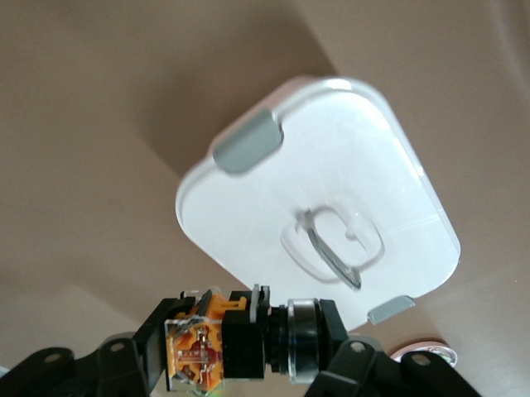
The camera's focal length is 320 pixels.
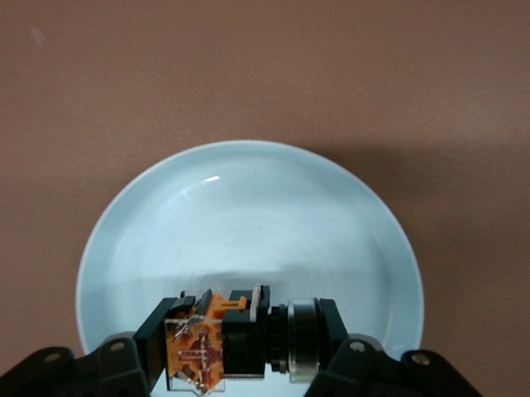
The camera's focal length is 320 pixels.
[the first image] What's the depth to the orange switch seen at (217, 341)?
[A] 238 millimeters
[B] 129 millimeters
B
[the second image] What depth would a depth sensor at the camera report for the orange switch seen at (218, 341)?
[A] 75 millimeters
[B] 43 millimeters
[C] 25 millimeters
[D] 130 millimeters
D
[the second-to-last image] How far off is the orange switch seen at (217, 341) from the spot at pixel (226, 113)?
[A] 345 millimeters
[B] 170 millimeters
A
